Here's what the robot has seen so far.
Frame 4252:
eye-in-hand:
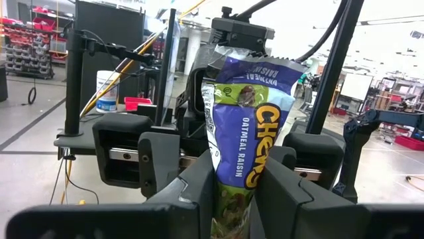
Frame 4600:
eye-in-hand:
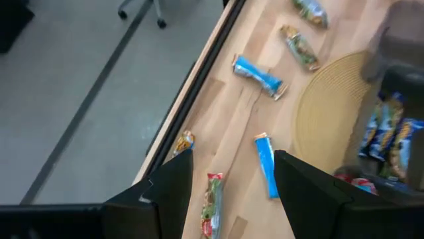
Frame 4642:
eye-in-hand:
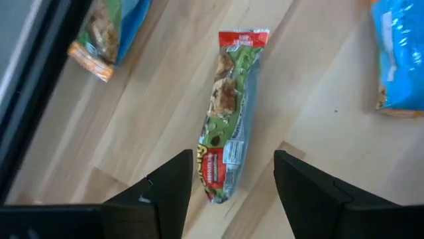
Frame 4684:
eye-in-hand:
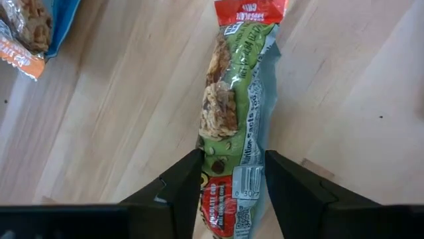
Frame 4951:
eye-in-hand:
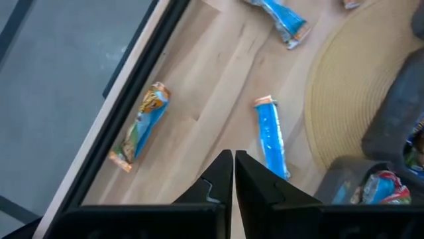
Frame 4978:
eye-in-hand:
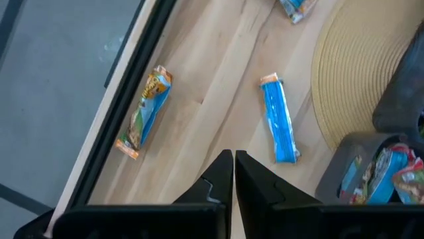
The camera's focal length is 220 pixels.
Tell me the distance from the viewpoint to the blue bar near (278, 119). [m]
0.29 m
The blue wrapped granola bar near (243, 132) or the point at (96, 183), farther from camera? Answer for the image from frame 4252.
the point at (96, 183)
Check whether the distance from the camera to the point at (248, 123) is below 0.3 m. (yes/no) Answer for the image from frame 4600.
no
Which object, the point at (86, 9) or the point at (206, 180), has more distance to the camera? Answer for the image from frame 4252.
the point at (86, 9)
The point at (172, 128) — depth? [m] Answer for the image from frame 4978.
0.32 m
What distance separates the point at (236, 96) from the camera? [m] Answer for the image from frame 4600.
0.48 m
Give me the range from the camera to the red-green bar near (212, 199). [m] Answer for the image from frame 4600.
0.40 m
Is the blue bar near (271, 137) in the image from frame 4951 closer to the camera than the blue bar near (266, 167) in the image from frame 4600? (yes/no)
yes
